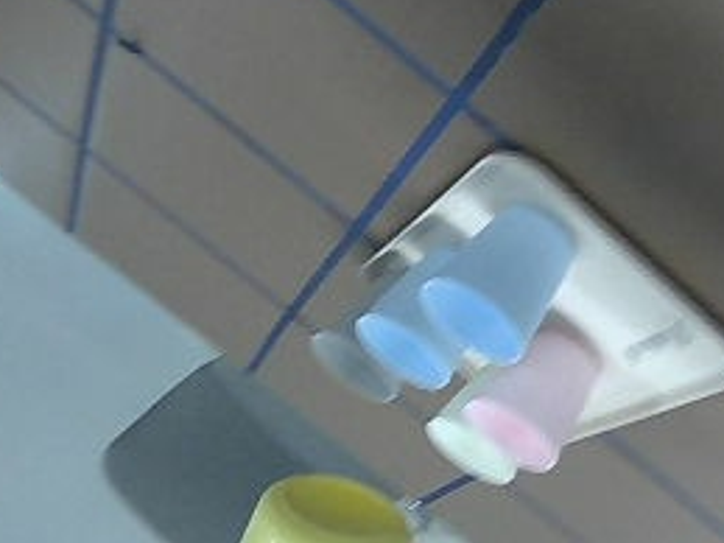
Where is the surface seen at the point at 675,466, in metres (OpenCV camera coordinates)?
(0.243, 0.151, 0.989)

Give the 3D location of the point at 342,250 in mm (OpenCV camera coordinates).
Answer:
(-15, -17, 1066)

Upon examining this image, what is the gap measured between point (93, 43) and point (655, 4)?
21.42 inches

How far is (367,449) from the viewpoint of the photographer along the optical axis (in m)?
1.408

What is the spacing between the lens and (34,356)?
258.5 cm

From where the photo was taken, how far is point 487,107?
78.9 cm

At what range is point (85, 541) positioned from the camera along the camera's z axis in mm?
2499

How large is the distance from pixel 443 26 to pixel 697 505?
47.4cm

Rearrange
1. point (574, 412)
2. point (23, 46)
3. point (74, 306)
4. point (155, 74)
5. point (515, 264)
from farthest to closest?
point (74, 306) > point (23, 46) > point (155, 74) > point (574, 412) > point (515, 264)

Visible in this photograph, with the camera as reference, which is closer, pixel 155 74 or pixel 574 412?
pixel 574 412

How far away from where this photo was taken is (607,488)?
3.602 feet

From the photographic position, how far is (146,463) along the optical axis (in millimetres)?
2198

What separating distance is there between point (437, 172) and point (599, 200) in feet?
0.436

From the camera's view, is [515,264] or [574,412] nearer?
[515,264]

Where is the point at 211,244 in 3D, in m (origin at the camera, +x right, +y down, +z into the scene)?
(-0.136, -0.023, 1.229)

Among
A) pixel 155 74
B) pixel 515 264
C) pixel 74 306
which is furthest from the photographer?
pixel 74 306

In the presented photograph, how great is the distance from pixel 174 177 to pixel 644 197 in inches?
20.36

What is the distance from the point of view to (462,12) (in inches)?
28.98

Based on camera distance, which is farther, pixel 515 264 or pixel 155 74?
pixel 155 74

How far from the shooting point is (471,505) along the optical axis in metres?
1.343

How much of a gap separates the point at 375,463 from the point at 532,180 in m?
0.674

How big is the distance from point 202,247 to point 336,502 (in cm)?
71.4

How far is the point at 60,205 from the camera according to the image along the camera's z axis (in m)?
1.398
